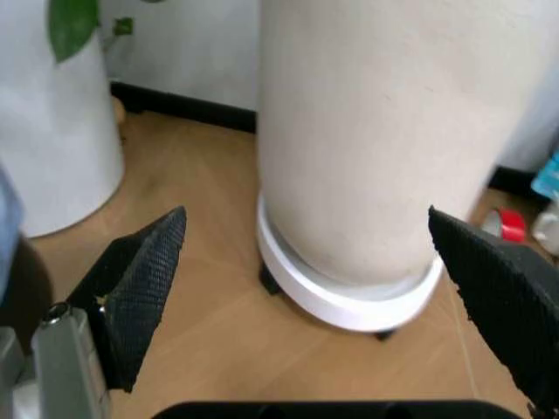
Operator: I want to know how far pixel x=320, y=59 is from the camera.
Robot: 32.5 cm
Operator: From the camera's point of view, is pixel x=280, y=267 or pixel x=346, y=61 farther away?
Robot: pixel x=280, y=267
Operator: Tell me whether pixel x=379, y=324 is closer to the camera than pixel x=217, y=106. (yes/no)
Robot: yes
Operator: Depth reading at pixel x=174, y=395?
Robot: 48.2 cm
Operator: Give me the range from the camera to pixel x=520, y=99.
Robot: 31.7 cm
Operator: how far away is pixel x=217, y=106 from pixel x=379, y=324
Robot: 73.6 cm
